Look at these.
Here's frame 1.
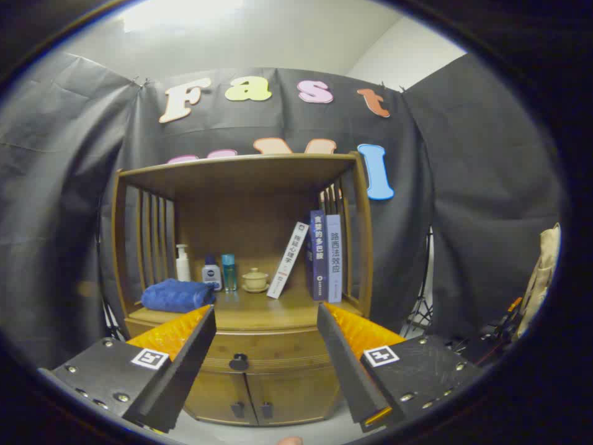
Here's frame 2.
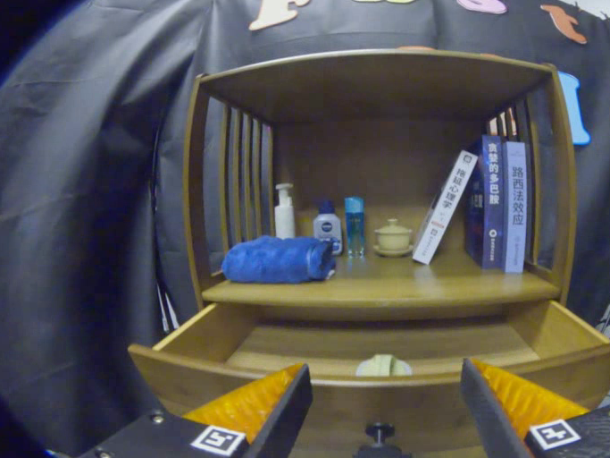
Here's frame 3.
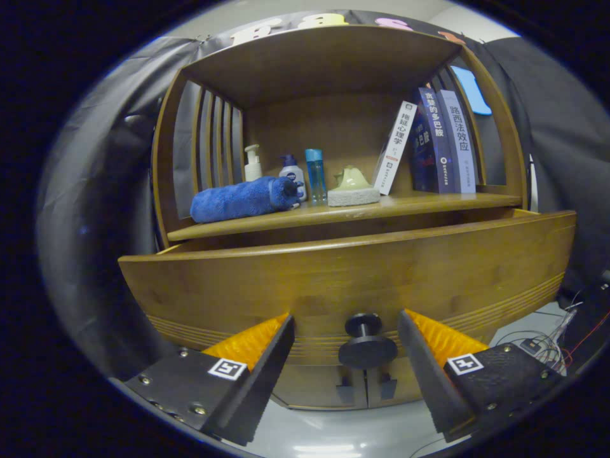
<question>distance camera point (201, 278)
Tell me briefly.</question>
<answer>Its depth is about 0.16 m.</answer>
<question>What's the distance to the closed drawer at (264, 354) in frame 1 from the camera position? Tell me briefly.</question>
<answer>Maybe 0.33 m.</answer>
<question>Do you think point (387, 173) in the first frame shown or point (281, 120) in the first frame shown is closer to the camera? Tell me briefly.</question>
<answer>Point (281, 120) in the first frame shown, it seems.</answer>
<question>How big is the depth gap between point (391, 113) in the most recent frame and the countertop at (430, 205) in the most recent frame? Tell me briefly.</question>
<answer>Around 0.29 m, I think.</answer>
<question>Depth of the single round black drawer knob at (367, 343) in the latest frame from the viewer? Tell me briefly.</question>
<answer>Close to 0.11 m.</answer>
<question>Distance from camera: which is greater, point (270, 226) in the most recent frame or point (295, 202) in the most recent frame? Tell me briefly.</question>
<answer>Point (295, 202) in the most recent frame lies farther out.</answer>
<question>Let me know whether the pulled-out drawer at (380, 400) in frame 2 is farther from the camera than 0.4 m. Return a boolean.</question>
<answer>False</answer>
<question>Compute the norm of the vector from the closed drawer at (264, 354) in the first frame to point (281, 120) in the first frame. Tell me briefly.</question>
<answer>Somewhere around 0.96 m.</answer>
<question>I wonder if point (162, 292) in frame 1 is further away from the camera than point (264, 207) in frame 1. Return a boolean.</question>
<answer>False</answer>
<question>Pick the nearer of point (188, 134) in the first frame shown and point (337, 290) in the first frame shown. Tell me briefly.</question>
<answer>That's point (337, 290) in the first frame shown.</answer>
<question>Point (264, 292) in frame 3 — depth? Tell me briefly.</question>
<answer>Depth: 0.15 m.</answer>
